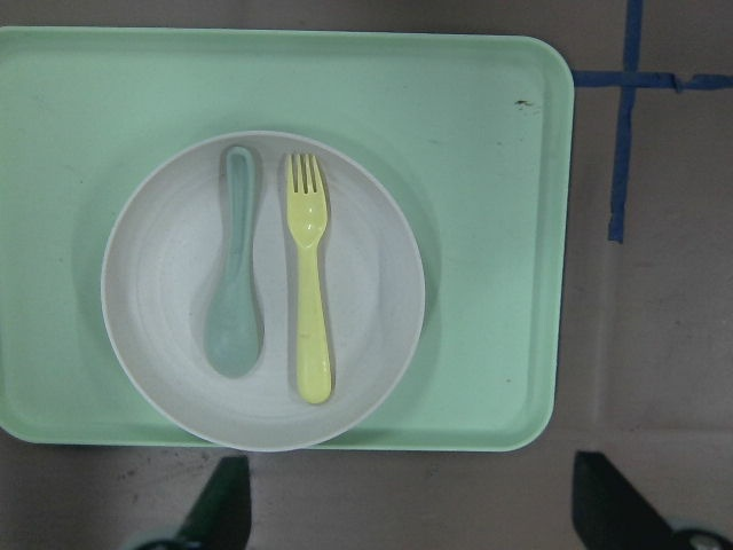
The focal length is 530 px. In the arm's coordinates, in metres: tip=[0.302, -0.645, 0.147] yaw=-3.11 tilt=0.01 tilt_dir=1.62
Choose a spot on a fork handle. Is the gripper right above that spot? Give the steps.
Fork handle: at (312, 355)
Going straight down, the gripper lands at: (390, 350)
Error right in the picture ≈ -0.045 m
Error up in the picture ≈ -0.001 m
Picture right, in the arm's axes = (cos(yaw), sin(yaw)) = (cos(-3.11), sin(-3.11)) = (-1.000, -0.032)
Picture up, in the arm's axes = (-sin(yaw), cos(yaw)) = (0.032, -1.000)
Move = error right * picture right + error up * picture up = -0.045 * (-1.000, -0.032) + (-0.001) * (0.032, -1.000) = (0.045, 0.002) m
Target = tip + move = (0.302, -0.645) + (0.045, 0.002) = (0.347, -0.643) m
Length of the move = sqrt(0.045^2 + 0.002^2) = 0.045 m
Lined up (within 0.02 m)? 0.045 >= 0.02, so no
